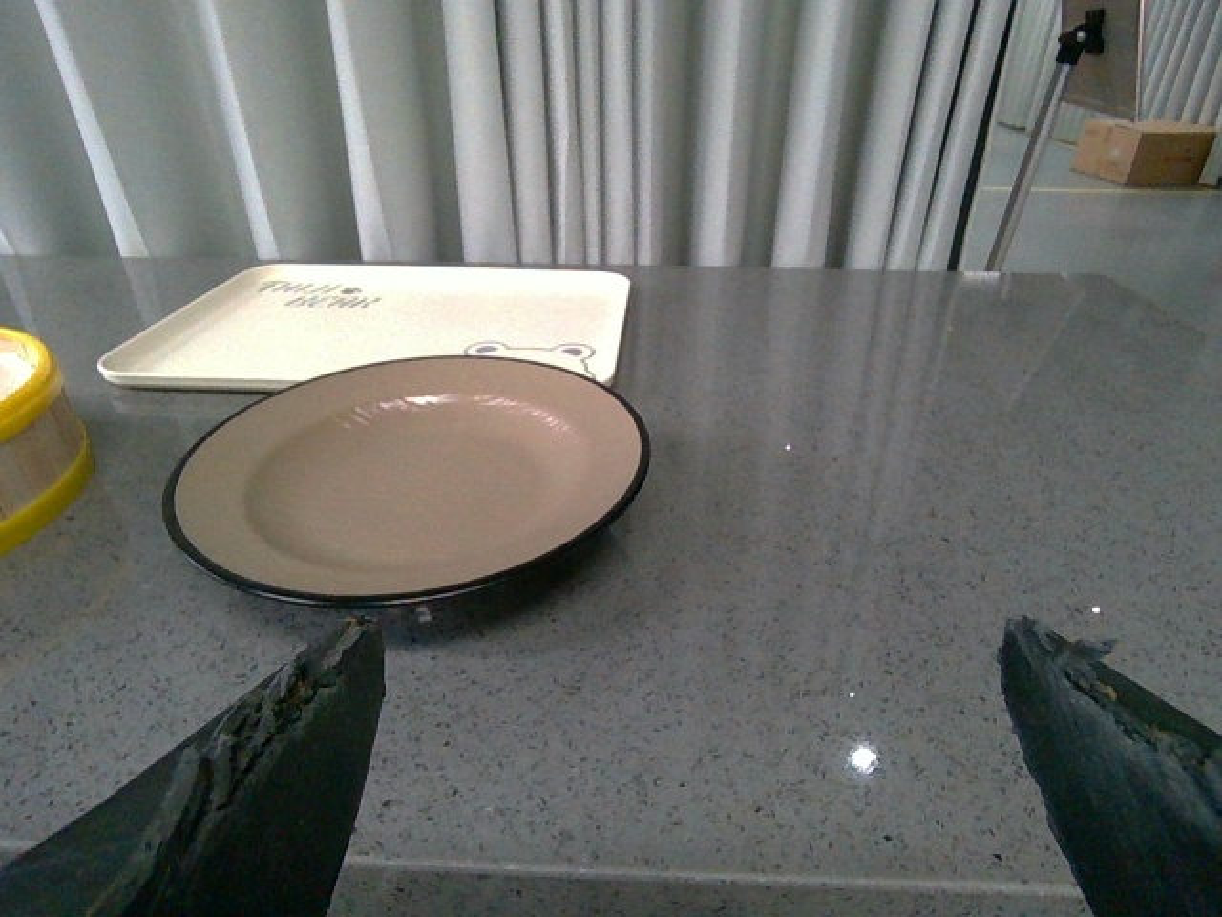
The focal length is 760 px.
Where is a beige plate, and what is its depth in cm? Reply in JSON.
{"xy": [405, 478], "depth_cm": 40.0}
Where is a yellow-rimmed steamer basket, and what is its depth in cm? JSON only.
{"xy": [44, 444], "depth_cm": 39.4}
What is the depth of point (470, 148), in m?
0.753
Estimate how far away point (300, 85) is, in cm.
75.6
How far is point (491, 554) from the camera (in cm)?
32.7
